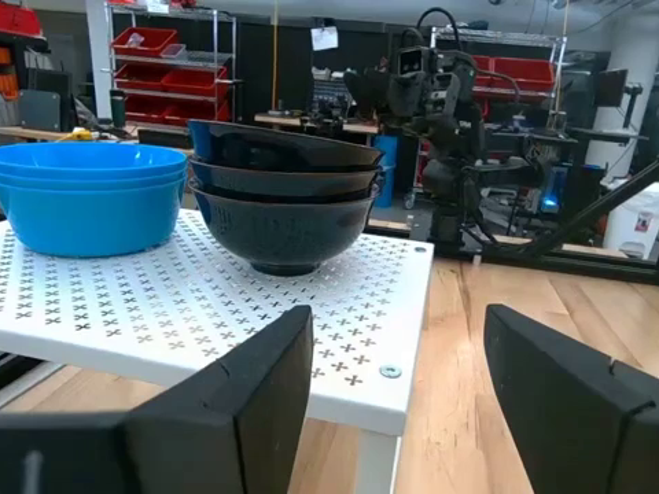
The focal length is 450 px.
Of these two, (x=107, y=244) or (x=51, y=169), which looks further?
(x=107, y=244)

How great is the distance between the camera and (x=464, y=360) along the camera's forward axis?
0.45 meters

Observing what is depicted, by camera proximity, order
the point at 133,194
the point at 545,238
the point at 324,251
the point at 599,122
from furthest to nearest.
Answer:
the point at 599,122, the point at 545,238, the point at 133,194, the point at 324,251

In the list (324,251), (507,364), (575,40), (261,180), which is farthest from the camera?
(575,40)

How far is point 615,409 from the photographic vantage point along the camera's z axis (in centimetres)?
5.8

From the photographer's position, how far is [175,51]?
4.49 meters

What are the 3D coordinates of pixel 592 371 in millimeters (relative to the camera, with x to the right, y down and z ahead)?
(42, 20, 68)

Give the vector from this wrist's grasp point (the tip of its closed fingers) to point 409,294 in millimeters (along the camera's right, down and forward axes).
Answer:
(31, 9, 160)

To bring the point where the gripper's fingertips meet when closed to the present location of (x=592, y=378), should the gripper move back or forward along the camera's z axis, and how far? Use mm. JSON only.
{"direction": "back", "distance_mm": 43}

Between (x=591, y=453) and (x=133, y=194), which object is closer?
(x=591, y=453)

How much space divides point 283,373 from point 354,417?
0.395 feet

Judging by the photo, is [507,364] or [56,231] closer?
[507,364]

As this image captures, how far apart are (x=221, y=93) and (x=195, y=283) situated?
4.93 m

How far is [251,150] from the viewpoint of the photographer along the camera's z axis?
247mm

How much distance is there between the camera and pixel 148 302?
239 millimetres

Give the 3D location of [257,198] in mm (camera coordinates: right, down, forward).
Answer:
(-38, -26, 243)

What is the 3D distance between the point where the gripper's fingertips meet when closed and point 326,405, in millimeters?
93

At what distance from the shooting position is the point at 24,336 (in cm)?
21.2

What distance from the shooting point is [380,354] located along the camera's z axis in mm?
202

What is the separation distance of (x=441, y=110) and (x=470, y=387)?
1.113 feet

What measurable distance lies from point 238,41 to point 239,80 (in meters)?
0.45

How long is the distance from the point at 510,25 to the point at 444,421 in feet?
17.05

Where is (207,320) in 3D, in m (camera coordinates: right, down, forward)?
(-0.060, 0.036, 0.225)

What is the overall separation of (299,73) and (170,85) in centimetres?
133.9

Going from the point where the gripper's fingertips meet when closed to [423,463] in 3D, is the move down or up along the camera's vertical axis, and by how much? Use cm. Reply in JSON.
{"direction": "down", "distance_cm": 13.7}

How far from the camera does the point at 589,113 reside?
4064 millimetres

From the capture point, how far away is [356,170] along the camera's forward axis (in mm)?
259
